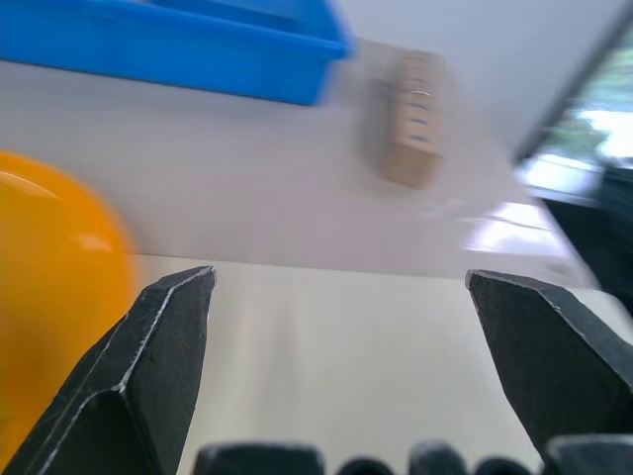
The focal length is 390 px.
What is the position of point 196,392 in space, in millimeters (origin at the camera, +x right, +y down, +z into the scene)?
(-25, 33, 83)

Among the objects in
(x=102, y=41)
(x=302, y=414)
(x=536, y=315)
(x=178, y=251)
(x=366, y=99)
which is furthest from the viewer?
(x=366, y=99)

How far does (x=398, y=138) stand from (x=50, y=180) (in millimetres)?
238

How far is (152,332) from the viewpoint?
6.4 centimetres

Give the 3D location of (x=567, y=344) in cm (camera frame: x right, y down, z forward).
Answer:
(4.3, 1.8, 6.6)

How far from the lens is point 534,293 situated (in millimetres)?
74

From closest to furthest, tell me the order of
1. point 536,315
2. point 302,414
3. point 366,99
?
1. point 536,315
2. point 302,414
3. point 366,99

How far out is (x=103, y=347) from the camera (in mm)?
62

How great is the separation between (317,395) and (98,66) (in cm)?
29.8

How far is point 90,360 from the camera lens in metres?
0.060

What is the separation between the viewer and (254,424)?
159mm

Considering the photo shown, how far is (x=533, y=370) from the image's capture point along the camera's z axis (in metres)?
0.074

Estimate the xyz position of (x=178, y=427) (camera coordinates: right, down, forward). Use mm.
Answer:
(-25, 35, 71)

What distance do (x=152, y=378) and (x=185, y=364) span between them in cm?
1.4

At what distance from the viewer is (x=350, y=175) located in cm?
30.9

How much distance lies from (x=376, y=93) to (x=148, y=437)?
419mm

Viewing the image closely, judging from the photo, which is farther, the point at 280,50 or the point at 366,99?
the point at 366,99

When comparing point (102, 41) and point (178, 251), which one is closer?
point (178, 251)

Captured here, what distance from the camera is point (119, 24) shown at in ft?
0.915

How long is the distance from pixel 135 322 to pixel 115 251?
0.402 ft

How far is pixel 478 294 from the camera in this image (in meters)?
0.096

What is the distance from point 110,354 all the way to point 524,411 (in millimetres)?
77
